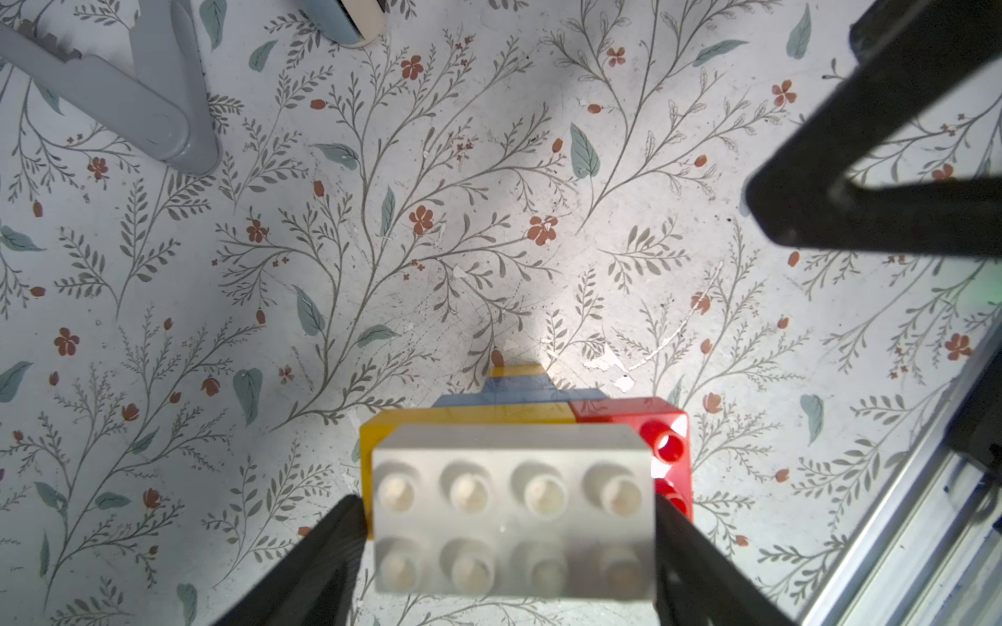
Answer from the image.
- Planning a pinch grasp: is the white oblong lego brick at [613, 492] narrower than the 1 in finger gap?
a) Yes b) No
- a)
